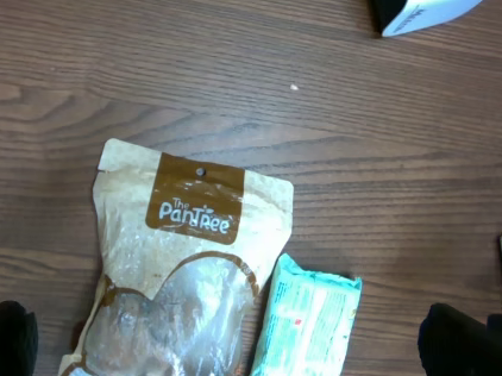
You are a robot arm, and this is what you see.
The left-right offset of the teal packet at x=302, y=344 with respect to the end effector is 0.069 m to the right.
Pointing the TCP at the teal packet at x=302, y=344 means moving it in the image down.
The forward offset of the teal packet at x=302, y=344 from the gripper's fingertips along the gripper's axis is 0.151 m.
